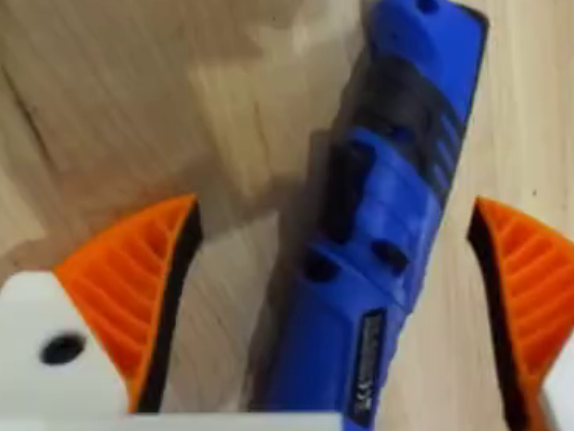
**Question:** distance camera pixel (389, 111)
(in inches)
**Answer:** 8 inches

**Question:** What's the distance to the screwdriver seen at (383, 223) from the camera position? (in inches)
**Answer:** 8 inches

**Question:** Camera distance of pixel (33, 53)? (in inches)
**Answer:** 6 inches

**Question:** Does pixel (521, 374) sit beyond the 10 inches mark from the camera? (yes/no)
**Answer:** No

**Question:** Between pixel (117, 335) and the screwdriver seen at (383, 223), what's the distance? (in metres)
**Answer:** 0.10 metres

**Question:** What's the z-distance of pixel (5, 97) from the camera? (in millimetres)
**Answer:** 162 millimetres

